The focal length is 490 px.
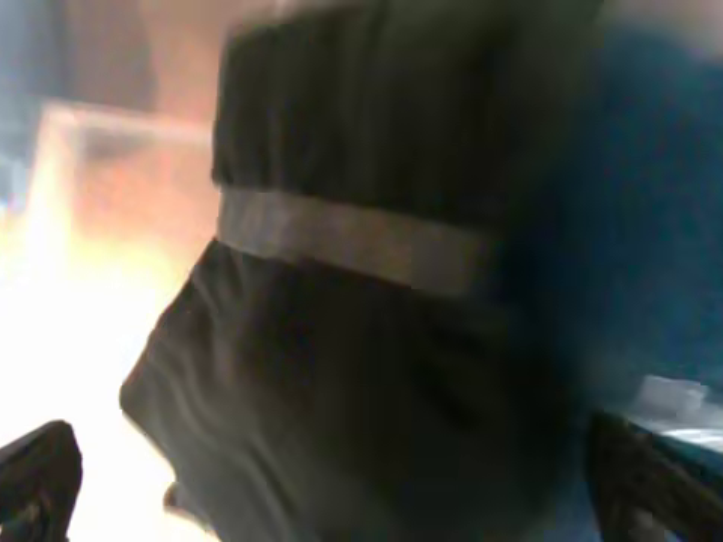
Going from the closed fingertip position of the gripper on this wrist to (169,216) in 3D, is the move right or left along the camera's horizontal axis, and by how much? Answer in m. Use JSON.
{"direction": "left", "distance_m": 0.081}

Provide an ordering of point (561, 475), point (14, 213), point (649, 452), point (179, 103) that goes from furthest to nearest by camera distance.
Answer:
1. point (14, 213)
2. point (179, 103)
3. point (561, 475)
4. point (649, 452)

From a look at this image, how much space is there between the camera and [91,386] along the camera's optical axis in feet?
0.805

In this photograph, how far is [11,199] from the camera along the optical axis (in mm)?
235

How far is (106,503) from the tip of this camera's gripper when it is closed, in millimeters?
221

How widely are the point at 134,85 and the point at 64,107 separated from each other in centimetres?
4.5

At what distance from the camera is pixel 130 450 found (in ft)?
0.794

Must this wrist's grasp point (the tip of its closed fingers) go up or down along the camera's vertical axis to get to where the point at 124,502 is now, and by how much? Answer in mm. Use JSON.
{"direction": "down", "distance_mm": 88}

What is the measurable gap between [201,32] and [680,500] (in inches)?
8.91

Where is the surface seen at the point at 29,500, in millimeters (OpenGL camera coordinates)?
(-50, -35, -69)

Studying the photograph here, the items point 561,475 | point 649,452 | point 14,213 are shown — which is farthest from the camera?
point 14,213

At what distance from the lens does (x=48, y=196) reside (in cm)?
24.0

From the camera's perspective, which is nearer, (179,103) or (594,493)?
(594,493)

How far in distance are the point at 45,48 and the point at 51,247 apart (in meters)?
0.099

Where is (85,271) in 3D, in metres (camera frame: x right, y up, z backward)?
(-0.143, 0.000, -0.239)

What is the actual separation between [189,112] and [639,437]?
0.677 ft

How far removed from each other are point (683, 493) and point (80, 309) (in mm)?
257

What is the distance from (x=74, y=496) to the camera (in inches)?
3.22

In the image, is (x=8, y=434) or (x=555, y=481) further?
(x=8, y=434)

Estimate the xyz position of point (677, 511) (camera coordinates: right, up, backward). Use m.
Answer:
(0.042, -0.032, -0.070)

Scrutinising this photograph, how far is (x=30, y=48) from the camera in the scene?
211 millimetres

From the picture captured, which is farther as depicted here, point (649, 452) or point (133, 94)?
point (133, 94)

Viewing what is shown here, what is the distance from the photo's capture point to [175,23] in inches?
8.36

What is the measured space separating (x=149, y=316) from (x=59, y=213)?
0.076m

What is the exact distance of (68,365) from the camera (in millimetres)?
249

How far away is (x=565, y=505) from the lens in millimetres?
96

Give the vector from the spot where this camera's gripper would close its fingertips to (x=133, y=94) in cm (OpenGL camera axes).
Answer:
(-9.8, 11.9, -12.7)
